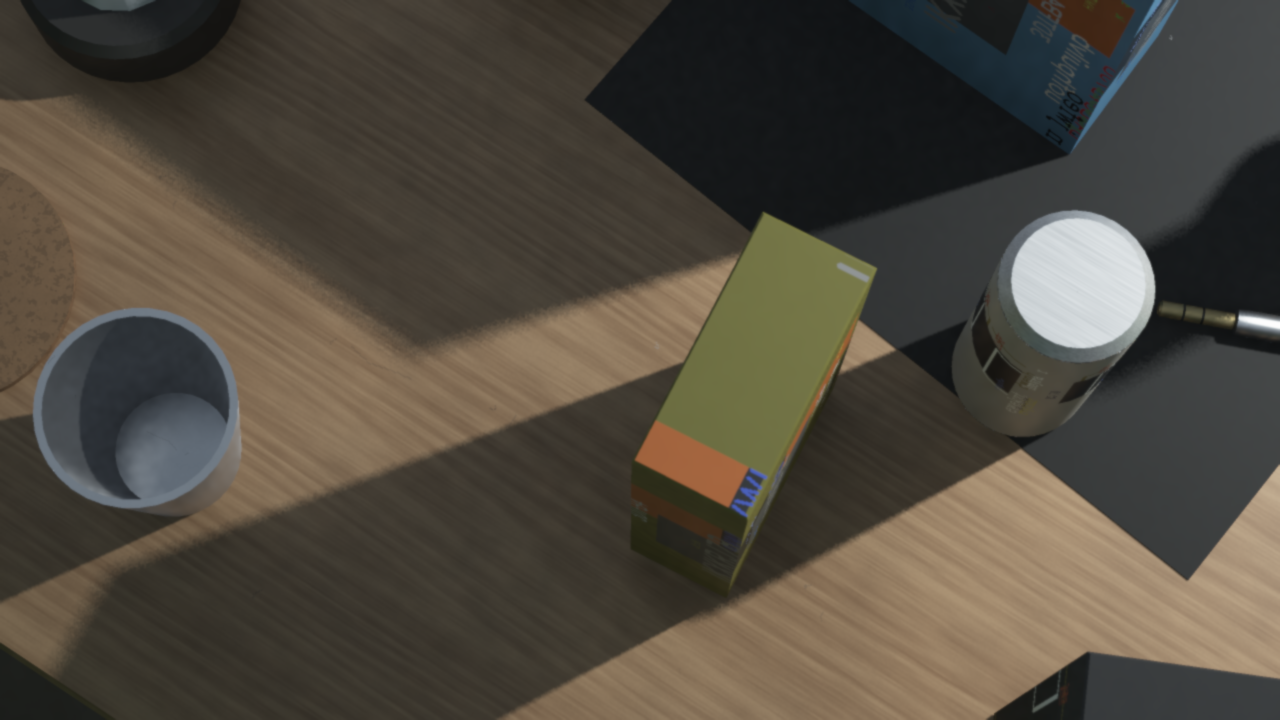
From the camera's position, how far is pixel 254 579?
97.0cm

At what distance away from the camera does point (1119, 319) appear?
2.808ft

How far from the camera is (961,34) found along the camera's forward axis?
97.7 cm

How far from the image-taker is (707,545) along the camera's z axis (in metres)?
0.877

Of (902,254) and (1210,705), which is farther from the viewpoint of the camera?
(902,254)

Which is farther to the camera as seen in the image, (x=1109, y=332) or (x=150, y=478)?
(x=150, y=478)

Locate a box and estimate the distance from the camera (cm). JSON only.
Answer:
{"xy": [744, 403], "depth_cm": 80.4}

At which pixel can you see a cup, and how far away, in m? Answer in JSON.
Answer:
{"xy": [140, 413], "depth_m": 0.980}

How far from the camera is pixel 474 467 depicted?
3.216 feet

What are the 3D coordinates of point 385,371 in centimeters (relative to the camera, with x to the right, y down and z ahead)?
(-9.8, 0.4, 98.9)

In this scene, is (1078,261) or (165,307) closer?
(1078,261)

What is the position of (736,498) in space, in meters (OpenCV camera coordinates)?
(0.030, 0.043, 0.797)

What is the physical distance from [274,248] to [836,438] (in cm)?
23.1

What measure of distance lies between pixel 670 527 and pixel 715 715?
4.36 inches

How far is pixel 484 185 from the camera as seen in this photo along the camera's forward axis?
1.006 metres

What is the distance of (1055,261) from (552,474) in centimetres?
22.4

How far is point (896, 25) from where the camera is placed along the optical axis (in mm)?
1012

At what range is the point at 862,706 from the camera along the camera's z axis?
3.151ft

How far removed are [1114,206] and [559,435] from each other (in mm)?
236
